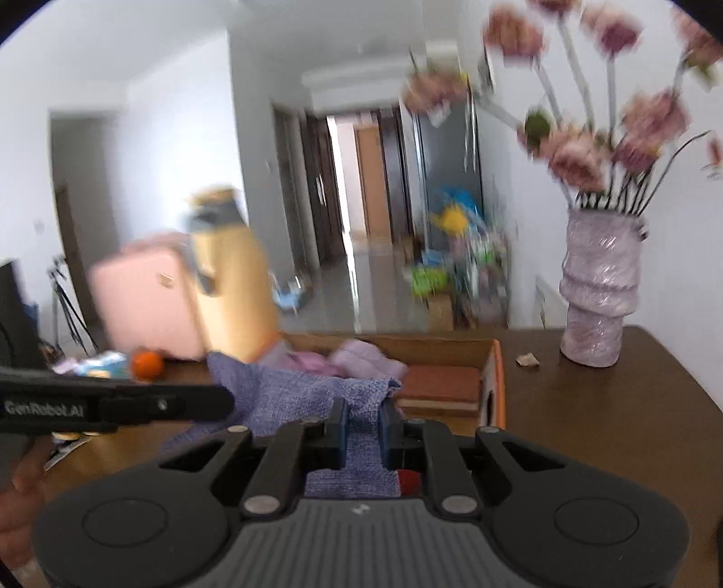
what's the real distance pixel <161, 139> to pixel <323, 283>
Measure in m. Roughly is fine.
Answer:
Approximately 2.33 metres
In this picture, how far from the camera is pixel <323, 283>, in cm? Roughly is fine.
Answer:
Approximately 365 centimetres
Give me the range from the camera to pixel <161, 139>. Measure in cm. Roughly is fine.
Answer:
Approximately 237 centimetres
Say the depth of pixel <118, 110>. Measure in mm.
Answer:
Approximately 2181 millimetres
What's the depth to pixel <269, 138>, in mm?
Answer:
Approximately 2898 millimetres
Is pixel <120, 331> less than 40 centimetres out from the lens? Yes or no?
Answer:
No
